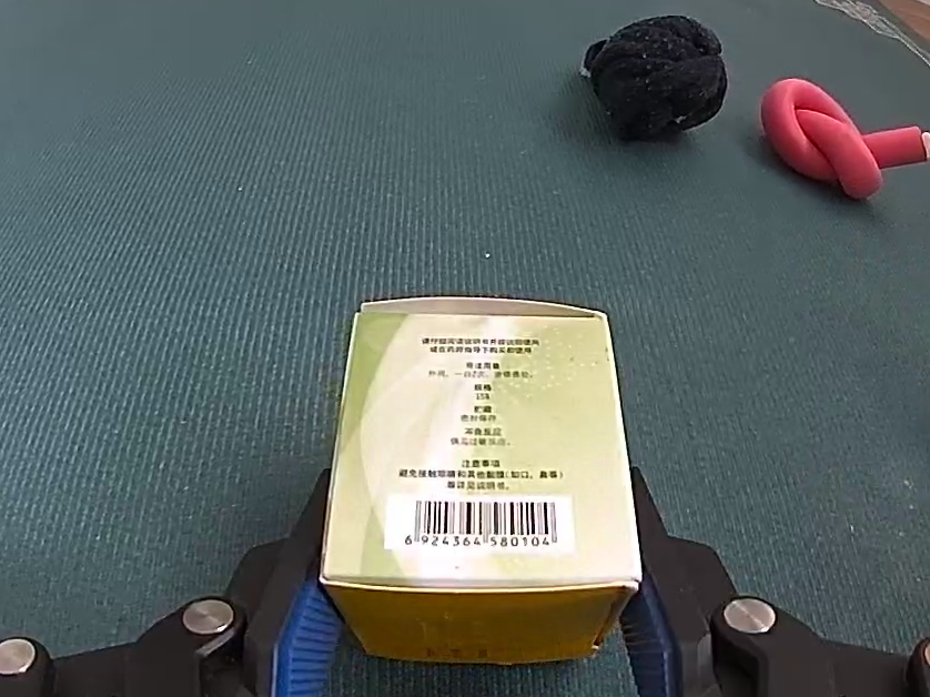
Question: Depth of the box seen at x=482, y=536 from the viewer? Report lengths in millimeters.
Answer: Estimated at 90mm.

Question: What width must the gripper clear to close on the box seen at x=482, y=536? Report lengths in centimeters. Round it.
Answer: That'd be about 4cm.

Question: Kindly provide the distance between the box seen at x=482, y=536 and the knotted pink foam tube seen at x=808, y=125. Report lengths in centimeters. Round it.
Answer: Roughly 23cm in a straight line.

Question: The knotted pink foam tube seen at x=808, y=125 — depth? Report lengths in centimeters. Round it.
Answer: Roughly 25cm.

